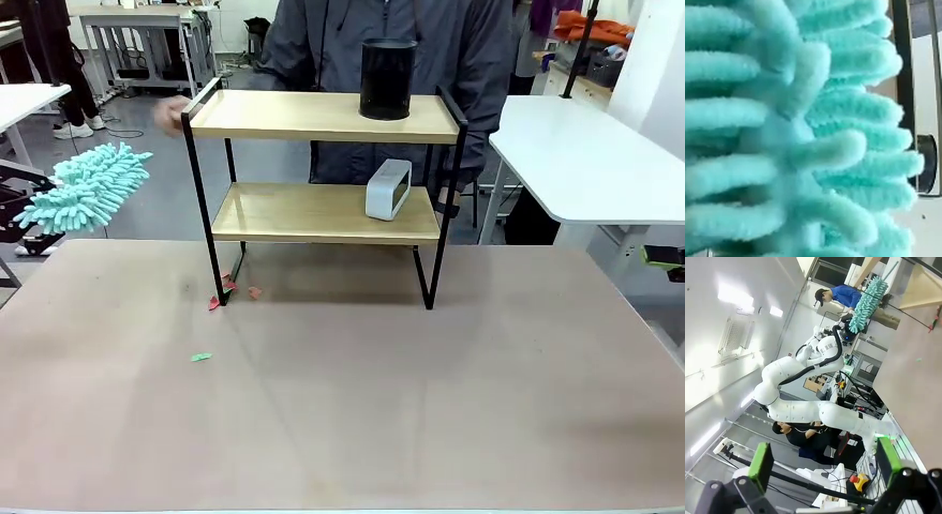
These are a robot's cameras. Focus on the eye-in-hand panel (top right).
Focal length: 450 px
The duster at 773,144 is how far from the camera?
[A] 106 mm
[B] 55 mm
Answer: A
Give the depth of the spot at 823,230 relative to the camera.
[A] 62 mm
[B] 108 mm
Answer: B
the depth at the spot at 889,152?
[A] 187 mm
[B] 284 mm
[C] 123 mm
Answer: C
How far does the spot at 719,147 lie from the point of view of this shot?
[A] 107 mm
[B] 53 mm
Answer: A
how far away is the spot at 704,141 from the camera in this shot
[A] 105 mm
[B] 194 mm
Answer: A
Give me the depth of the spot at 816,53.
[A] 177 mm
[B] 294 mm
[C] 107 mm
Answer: C
